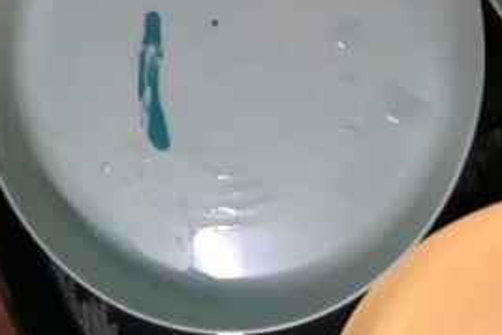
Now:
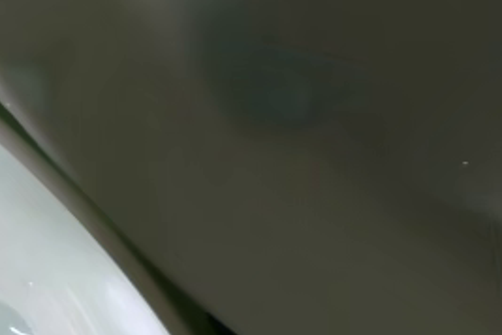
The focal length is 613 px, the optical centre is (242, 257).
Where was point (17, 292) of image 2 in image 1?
[373, 13]
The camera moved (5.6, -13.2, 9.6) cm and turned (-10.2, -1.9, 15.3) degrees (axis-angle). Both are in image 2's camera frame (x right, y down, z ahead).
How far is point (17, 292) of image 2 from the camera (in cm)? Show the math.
Match in image 1: (373, 13)
Lens distortion: small
Without the rotation = (373, 13) rotated by (10.2, 1.9, -15.3) degrees = (316, -158)
Parallax in y = -158 - 292 = -450 px
Pixels from centre = -158 - 257 = -415 px
Depth = (focal length * move down - pixels from centre * move ahead) / parallax = (613 * (-13.2) - (-415) * 9.6) / (-450) = (-8091.6 - (-3984)) / (-450) = -4107.6 / (-450) = 9.1 cm
